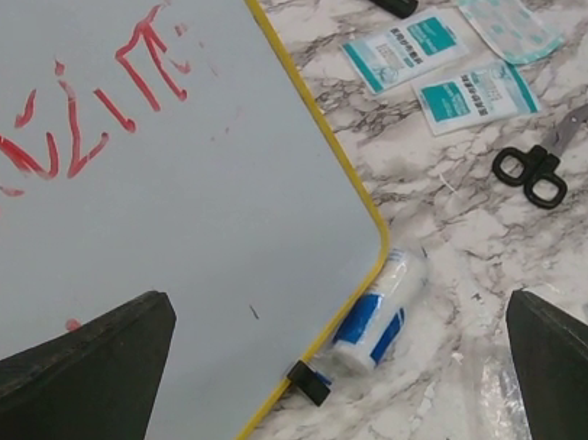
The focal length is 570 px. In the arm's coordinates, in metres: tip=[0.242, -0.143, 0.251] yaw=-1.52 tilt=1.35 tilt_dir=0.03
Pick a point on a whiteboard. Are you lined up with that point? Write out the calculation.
Whiteboard: at (110, 138)
Going straight down, the gripper lands at: (320, 432)
Error right in the picture ≈ -0.098 m
Error up in the picture ≈ 0.097 m
Picture right, in the arm's axes = (cos(yaw), sin(yaw)) = (cos(-1.52), sin(-1.52)) = (0.051, -0.999)
Picture up, in the arm's axes = (-sin(yaw), cos(yaw)) = (0.999, 0.051)
Move = error right * picture right + error up * picture up = -0.098 * (0.051, -0.999) + 0.097 * (0.999, 0.051) = (0.092, 0.103) m
Target = tip + move = (0.242, -0.143) + (0.092, 0.103) = (0.334, -0.040) m
Distance to move = sqrt(0.092^2 + 0.103^2) = 0.138 m
Lined up (within 0.02 m)? 0.138 >= 0.02, so no
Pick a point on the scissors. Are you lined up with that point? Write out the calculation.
Scissors: at (539, 164)
Going straight down, the gripper lands at: (320, 432)
Error right in the picture ≈ 0.168 m
Error up in the picture ≈ 0.206 m
Picture right, in the arm's axes = (cos(yaw), sin(yaw)) = (cos(-1.52), sin(-1.52)) = (0.051, -0.999)
Picture up, in the arm's axes = (-sin(yaw), cos(yaw)) = (0.999, 0.051)
Move = error right * picture right + error up * picture up = 0.168 * (0.051, -0.999) + 0.206 * (0.999, 0.051) = (0.214, -0.157) m
Target = tip + move = (0.242, -0.143) + (0.214, -0.157) = (0.456, -0.300) m
Distance to move = sqrt(0.214^2 + (-0.157)^2) = 0.265 m
Lined up (within 0.02 m)? 0.265 >= 0.02, so no
